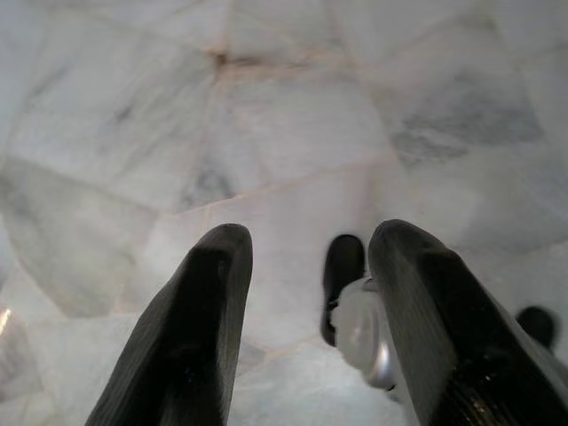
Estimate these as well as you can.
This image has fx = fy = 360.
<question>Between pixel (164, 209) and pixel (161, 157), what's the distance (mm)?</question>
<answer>100 millimeters</answer>
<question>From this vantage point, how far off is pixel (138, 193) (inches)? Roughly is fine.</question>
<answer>27 inches</answer>
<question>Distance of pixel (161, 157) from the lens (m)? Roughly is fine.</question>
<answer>0.70 meters</answer>
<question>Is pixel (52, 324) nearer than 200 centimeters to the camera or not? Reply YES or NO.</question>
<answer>YES</answer>
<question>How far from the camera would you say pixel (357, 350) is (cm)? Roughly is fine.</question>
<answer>32 centimeters</answer>
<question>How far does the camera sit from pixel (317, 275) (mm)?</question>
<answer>665 millimeters</answer>
